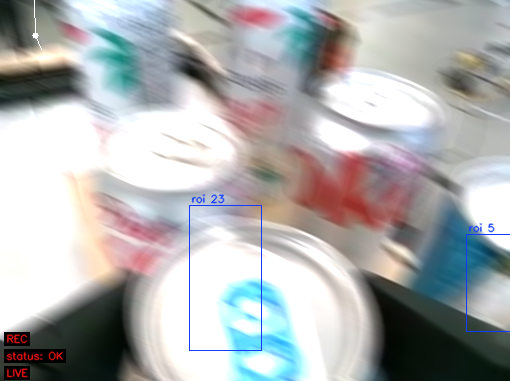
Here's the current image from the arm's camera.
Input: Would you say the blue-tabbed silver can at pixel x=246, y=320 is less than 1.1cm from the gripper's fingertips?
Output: No
